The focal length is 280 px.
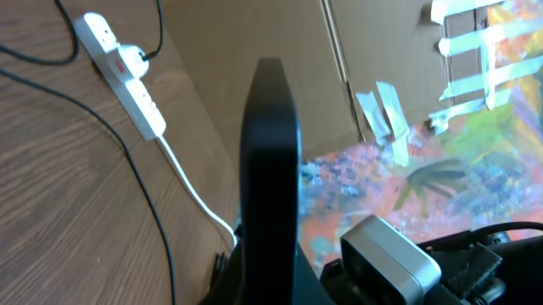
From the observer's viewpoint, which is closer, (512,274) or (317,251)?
(512,274)

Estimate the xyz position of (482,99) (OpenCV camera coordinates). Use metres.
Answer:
(0.712, -0.182, 0.925)

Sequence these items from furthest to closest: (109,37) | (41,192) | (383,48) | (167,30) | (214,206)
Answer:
(383,48), (167,30), (214,206), (109,37), (41,192)

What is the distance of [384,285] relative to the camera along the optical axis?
0.130 m

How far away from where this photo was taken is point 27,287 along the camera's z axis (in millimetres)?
232

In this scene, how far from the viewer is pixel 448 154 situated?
3.314ft

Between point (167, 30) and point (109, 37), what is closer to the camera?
point (109, 37)

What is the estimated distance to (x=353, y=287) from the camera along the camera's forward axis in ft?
0.584

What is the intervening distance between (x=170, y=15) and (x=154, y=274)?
678 mm

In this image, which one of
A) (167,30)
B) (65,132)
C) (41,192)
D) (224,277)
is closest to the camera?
(224,277)

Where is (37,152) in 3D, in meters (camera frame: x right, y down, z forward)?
(-0.241, -0.001, 0.280)

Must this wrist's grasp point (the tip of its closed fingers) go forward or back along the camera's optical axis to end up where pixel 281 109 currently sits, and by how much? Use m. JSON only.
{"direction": "back", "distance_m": 0.037}

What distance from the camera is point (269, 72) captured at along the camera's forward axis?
0.277 feet

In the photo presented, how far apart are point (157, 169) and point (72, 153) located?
16.9 centimetres

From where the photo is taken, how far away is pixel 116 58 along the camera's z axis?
0.401 m

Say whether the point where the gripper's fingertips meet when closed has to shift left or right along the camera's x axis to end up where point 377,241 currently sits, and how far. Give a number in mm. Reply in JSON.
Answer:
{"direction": "right", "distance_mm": 53}

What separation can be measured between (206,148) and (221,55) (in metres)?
0.280

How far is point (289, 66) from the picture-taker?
0.831 m

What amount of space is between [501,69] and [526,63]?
0.078m

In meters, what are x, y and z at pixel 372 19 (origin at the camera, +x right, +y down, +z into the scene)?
(0.289, -0.387, 0.796)

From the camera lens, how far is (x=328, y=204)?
42.16 inches

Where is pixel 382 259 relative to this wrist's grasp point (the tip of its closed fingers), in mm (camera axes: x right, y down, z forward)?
(53, 17, 35)

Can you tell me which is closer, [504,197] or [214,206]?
[214,206]

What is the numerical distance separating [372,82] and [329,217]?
1.769 ft

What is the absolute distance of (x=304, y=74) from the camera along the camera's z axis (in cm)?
84.4

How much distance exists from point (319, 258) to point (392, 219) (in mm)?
352

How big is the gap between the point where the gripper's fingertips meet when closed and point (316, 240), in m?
1.118
